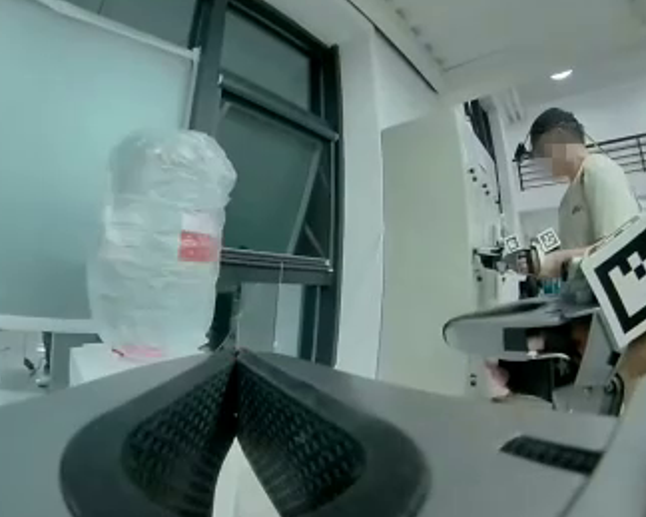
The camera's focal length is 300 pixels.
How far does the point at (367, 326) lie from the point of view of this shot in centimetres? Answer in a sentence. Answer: Seen from the camera, the point at (367, 326) lies at a depth of 159 centimeters.
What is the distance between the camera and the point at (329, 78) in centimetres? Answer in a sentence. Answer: The distance from the camera to the point at (329, 78) is 180 centimeters.
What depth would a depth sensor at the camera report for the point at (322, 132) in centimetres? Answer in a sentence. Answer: The depth at the point at (322, 132) is 164 centimeters.
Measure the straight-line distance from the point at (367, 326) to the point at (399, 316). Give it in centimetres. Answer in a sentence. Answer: The point at (367, 326) and the point at (399, 316) are 17 centimeters apart.
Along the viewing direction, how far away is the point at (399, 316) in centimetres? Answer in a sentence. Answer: From the viewpoint of this photo, the point at (399, 316) is 151 centimeters away.
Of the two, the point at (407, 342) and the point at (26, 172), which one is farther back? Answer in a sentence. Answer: Of the point at (407, 342) and the point at (26, 172), the one farther from the camera is the point at (407, 342).
